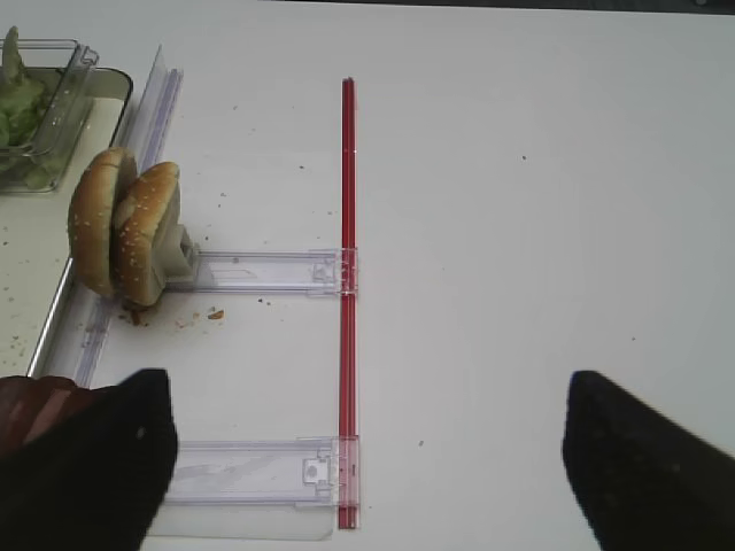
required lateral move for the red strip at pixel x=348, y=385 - Left
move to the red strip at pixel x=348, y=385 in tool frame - Left 1.3 cm / down 13.2 cm / forward 20.3 cm
